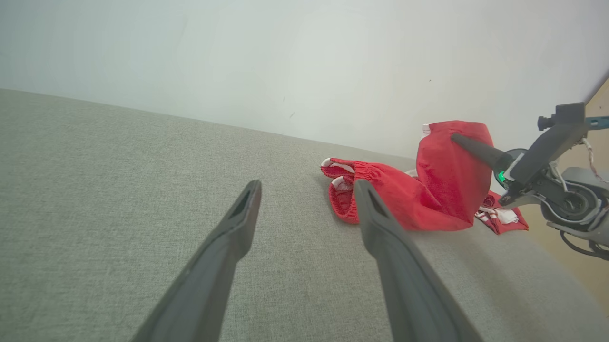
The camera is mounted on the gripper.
Depth estimate for the spot at pixel <351, 305>, please. Answer in cm.

20.2

Camera distance of the spot at pixel <446, 162>? Answer in cm.

33.0

How much further away from here is the spot at pixel <449, 253> than the spot at pixel <54, 183>? Answer in cm.

11.4

How far away does the spot at pixel <303, 142> sit from the point where this was shot? Answer in cm.

46.0

Checking: how far is the spot at pixel <135, 165> from my camera right now? Answer in cm.

24.4

What's the camera's distance to the spot at pixel <72, 12>? Answer in cm.

38.3

